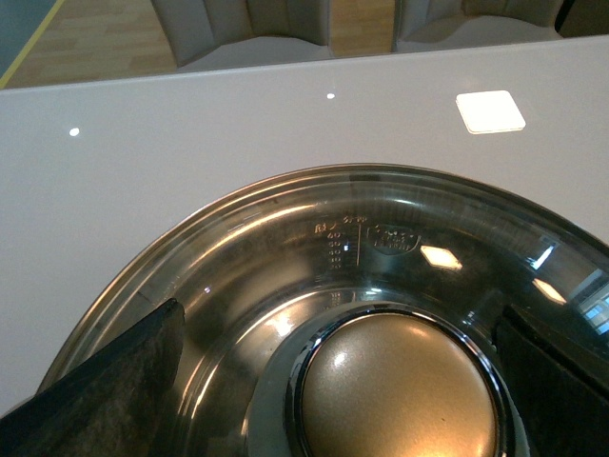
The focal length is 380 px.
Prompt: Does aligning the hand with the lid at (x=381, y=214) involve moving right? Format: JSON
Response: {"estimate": true}

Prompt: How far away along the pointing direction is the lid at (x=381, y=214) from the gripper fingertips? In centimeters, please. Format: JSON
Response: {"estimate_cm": 9.9}

